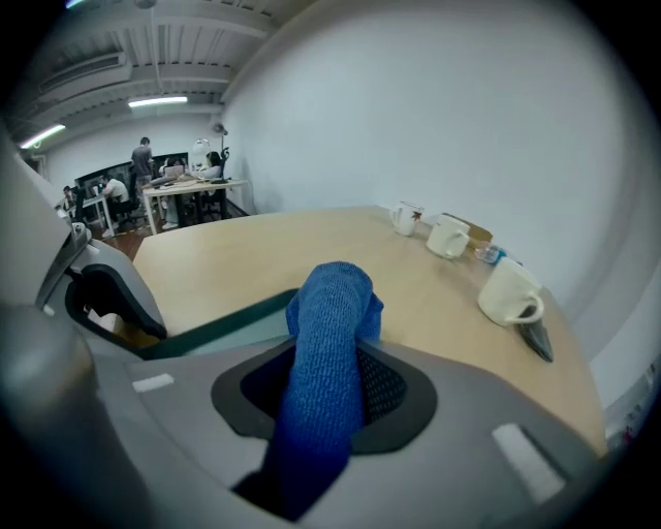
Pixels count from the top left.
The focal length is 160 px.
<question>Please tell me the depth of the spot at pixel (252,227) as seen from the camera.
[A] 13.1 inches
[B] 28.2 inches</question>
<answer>[A]</answer>
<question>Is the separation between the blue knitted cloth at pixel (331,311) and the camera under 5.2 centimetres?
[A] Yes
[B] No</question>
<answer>[B]</answer>
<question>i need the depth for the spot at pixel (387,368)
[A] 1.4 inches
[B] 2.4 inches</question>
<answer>[B]</answer>
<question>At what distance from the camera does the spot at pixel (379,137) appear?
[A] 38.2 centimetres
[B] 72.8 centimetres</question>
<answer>[B]</answer>
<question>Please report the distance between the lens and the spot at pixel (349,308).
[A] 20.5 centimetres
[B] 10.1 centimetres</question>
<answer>[B]</answer>
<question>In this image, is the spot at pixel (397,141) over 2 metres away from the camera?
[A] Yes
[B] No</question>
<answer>[B]</answer>
